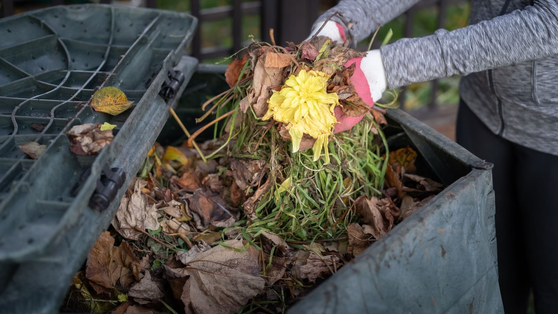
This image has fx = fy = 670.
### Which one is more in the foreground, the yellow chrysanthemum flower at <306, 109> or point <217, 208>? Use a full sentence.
In the comparison between the yellow chrysanthemum flower at <306, 109> and point <217, 208>, the closer to the camera is the yellow chrysanthemum flower at <306, 109>.

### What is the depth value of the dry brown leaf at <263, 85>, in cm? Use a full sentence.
The depth of the dry brown leaf at <263, 85> is 99.7 centimetres.

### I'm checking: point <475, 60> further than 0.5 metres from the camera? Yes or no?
yes

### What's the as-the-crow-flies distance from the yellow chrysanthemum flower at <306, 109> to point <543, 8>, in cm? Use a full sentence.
distance from the yellow chrysanthemum flower at <306, 109> to point <543, 8> is roughly 38.2 centimetres

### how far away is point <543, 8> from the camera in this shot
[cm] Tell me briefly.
Point <543, 8> lies at roughly 98.2 centimetres from the camera.

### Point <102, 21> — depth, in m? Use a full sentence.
From the viewpoint of this photo, point <102, 21> is 1.264 metres away.

